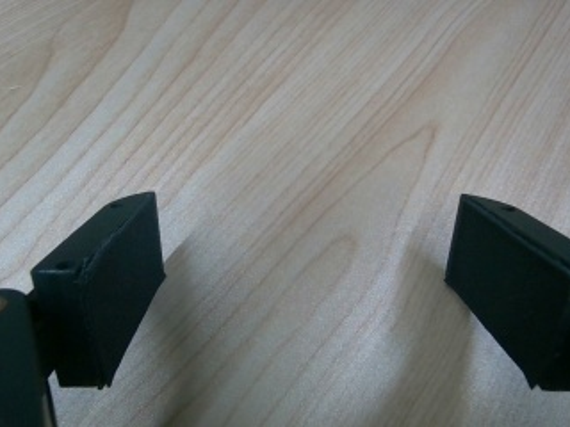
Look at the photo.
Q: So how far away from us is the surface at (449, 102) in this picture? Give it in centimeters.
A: Looks like 13.9 cm.
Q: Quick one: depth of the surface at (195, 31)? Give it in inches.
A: Depth: 5.9 in.
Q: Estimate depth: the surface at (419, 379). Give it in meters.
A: Roughly 0.099 m from the viewpoint.
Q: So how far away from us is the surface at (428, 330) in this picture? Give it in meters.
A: Roughly 0.104 m.
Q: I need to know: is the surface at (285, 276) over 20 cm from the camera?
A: no
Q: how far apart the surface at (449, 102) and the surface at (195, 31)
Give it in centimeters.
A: About 10.0 cm, straight-line.
